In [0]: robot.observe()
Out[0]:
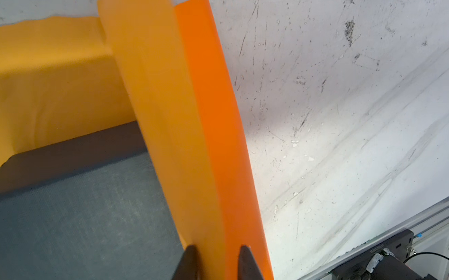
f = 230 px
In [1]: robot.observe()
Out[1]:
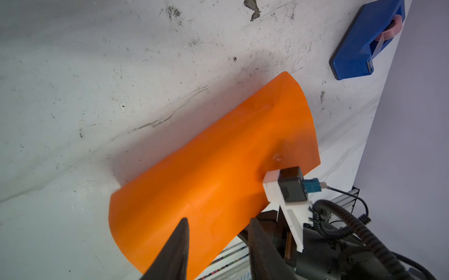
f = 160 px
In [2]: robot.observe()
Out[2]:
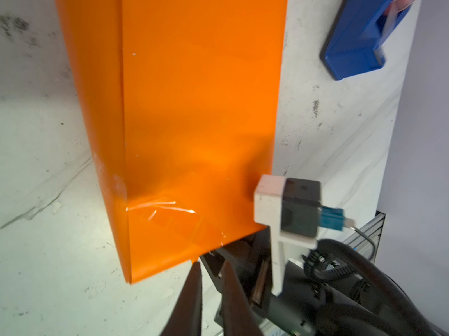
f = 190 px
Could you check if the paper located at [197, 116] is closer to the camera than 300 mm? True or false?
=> true
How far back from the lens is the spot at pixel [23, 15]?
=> 121 mm
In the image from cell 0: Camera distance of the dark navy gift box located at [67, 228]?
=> 125 mm
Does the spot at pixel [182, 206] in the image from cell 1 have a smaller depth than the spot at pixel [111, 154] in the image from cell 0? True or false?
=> false
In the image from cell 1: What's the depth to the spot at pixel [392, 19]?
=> 308 mm
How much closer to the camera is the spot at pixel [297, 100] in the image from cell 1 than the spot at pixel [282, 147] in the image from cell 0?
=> 47 mm
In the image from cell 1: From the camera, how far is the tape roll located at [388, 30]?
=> 309 mm
